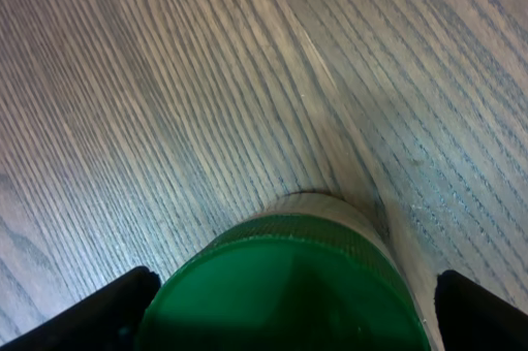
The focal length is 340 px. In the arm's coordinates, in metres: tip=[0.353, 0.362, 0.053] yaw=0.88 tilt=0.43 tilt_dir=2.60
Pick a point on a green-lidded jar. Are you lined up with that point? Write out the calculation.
Green-lidded jar: pixel (291, 285)
Spot straight below the gripper: (303, 286)
Offset right in the picture ≈ 0.000 m
Offset up in the picture ≈ 0.010 m
Picture right, in the arm's axes = (cos(yaw), sin(yaw)) = (cos(0.88), sin(0.88)) = (0.637, 0.771)
Picture up, in the arm's axes = (-sin(yaw), cos(yaw)) = (-0.771, 0.637)
Move = offset right × picture right + offset up × picture up = 0.000 × (0.637, 0.771) + 0.010 × (-0.771, 0.637) = (-0.008, 0.006) m
Goal = tip + move = (0.353, 0.362) + (-0.008, 0.006) = (0.345, 0.368) m
Distance to move = √((-0.008)² + 0.006²) = 0.010 m
Lined up (within 0.02 m)? 0.010 < 0.02, so yes
